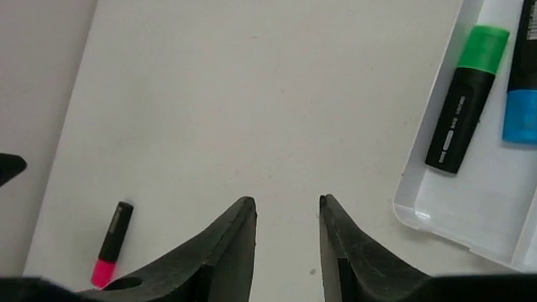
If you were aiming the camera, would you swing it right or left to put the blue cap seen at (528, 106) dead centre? right
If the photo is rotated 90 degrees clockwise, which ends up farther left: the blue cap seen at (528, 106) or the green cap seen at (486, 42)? the blue cap
